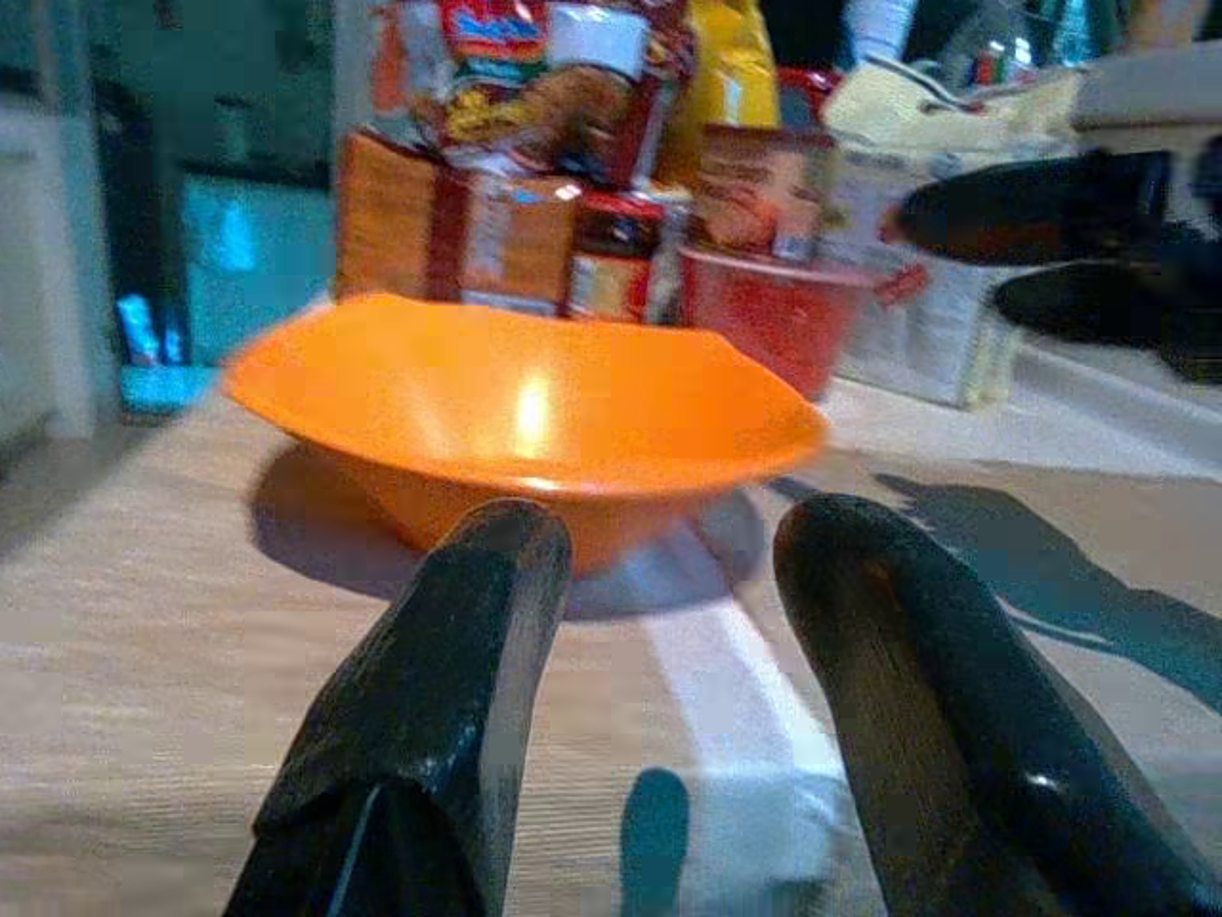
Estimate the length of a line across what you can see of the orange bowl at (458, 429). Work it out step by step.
Actual span ≈ 13.1 cm
Edge pixels: (244, 405), (785, 468)
Span in the image = √((785 - 244)² + (468 - 405)²) = 545 px
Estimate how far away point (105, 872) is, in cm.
13.0
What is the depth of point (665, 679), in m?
0.182
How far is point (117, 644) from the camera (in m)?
0.167
